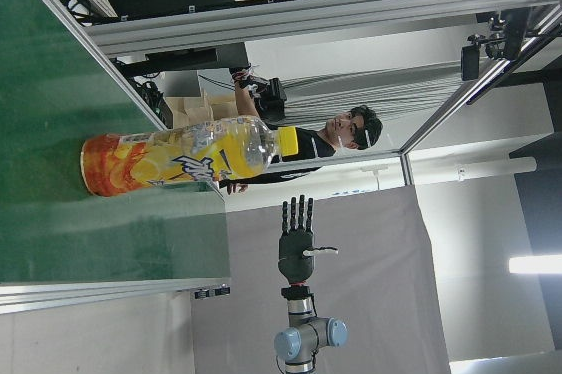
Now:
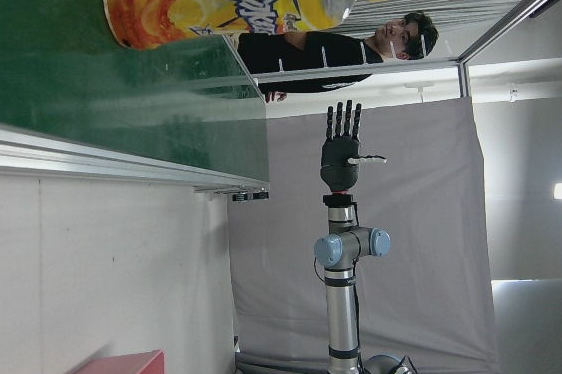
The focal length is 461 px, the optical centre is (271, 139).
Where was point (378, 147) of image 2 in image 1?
[333, 236]
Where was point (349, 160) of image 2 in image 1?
[304, 252]
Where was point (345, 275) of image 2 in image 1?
[305, 368]
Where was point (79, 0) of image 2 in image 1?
[63, 171]
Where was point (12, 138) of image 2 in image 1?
[15, 290]
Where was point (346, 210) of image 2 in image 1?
[304, 302]
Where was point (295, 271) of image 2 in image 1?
[260, 366]
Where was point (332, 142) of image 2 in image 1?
[288, 235]
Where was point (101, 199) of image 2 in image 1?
[67, 310]
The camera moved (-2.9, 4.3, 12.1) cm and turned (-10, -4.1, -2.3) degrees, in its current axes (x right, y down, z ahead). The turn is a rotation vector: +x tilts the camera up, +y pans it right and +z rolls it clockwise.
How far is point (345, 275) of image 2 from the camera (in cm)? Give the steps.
In image 1: (305, 368)
Lens distortion: small
Corrected for the turn = (305, 368) rotated by (10, 4.1, 2.3) degrees = (328, 278)
Disparity in x = 328 - 345 = -17 px
Pixels from centre = 328 - 271 = 57 px
Depth = (focal length · move right - pixels from centre · move ahead) / disparity = (461 · (-2.9) - 57 · 12.1) / (-17) = (-1336.9 - 689.7) / (-17) = -2026.6 / (-17) = 119.2 cm
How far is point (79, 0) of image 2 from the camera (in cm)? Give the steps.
In image 1: (63, 171)
Lens distortion: small
Corrected for the turn = (63, 171) rotated by (10, 4.1, 2.3) degrees = (101, 83)
Disparity in y = 83 - 0 = 83 px
Pixels from centre = 83 - 139 = -56 px
Depth = (focal length · move down - pixels from centre · move ahead) / disparity = (461 · 4.3 - (-56) · 12.1) / 83 = (1982.3 - (-677.6)) / 83 = 2659.9 / 83 = 32.0 cm
